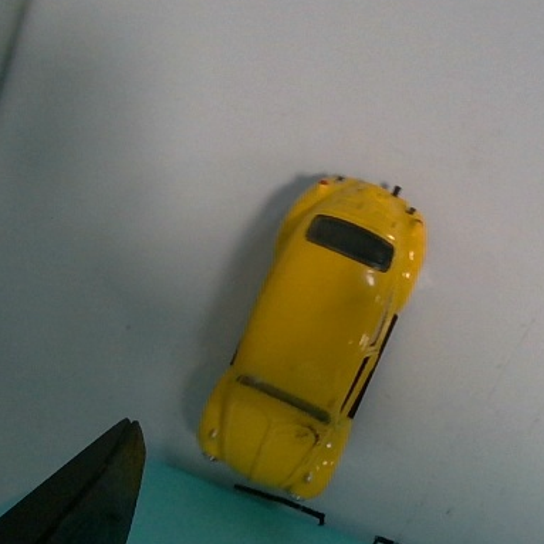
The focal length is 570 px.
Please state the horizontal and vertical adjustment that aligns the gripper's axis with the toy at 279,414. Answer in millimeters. 19 mm left, 43 mm down.
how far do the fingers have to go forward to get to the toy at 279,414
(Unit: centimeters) 5.3 cm.
